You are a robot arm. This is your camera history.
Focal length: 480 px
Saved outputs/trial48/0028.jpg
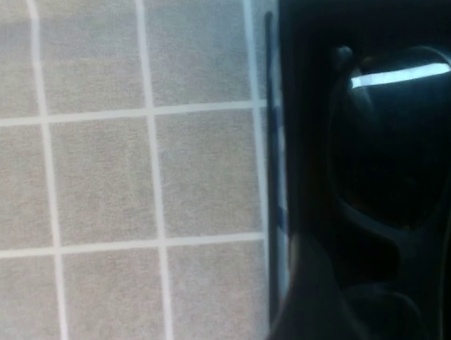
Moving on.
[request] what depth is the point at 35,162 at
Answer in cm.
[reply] It's 17.6 centimetres away.
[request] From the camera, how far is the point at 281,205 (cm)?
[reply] Roughly 17.3 centimetres.
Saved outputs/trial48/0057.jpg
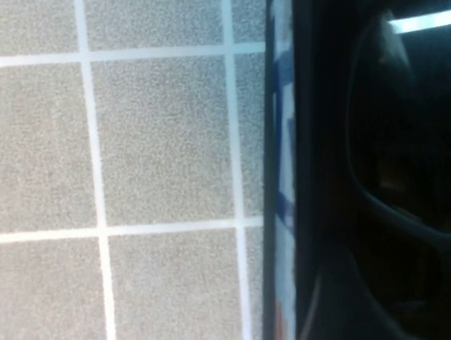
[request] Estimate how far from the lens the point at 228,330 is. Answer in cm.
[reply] About 13.8 centimetres.
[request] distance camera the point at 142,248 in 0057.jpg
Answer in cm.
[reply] I'd say 13.5 centimetres.
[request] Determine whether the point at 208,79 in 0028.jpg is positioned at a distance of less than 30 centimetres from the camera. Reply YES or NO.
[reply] YES
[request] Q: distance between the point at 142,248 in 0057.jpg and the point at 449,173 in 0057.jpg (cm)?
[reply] About 8.6 centimetres, straight-line.
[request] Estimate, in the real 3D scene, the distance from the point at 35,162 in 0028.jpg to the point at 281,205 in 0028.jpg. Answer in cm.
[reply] 9.1 centimetres or so.
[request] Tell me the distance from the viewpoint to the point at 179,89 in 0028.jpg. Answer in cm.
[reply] Close to 17.5 centimetres.
